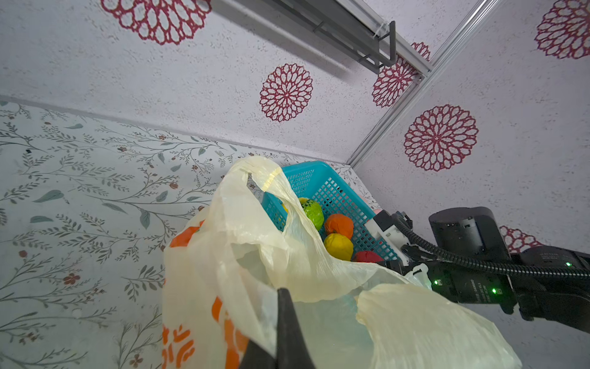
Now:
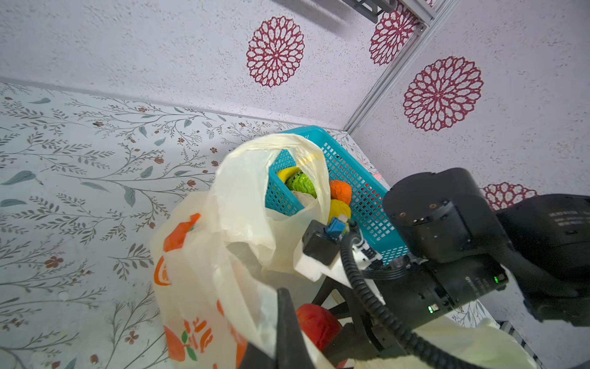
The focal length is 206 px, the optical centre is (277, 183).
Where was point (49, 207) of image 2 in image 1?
[73, 225]
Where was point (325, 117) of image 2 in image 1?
[329, 151]
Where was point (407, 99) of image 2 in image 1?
[407, 139]
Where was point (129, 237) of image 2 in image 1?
[141, 259]
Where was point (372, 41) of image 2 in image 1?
[375, 87]
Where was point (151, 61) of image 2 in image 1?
[175, 95]
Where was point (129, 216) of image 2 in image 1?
[143, 238]
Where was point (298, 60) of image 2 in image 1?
[306, 100]
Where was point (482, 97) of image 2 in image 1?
[478, 144]
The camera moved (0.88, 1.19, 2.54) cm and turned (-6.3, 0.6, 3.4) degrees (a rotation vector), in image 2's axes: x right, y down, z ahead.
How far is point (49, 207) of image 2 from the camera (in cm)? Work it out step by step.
Match in image 1: (73, 225)
Lens distortion: small
Corrected for the turn = (73, 225) rotated by (6.3, -0.6, -3.4) degrees = (75, 214)
Disparity in x = 75 - 49 = 26 px
Pixels from centre = 75 - 277 = -202 px
Depth = (focal length × move right - pixels from centre × move ahead) / disparity = (206 × 0.88 - (-202) × 2.54) / 26 = (181.28 - (-513.08)) / 26 = 694.36 / 26 = 26.7 cm
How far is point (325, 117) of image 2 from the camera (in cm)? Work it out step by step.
Match in image 1: (329, 151)
Lens distortion: small
Corrected for the turn = (329, 151) rotated by (6.3, -0.6, -3.4) degrees = (325, 124)
Disparity in y = 124 - 117 = 7 px, too small to triangulate
Depth by eye ≈ 83.3 cm
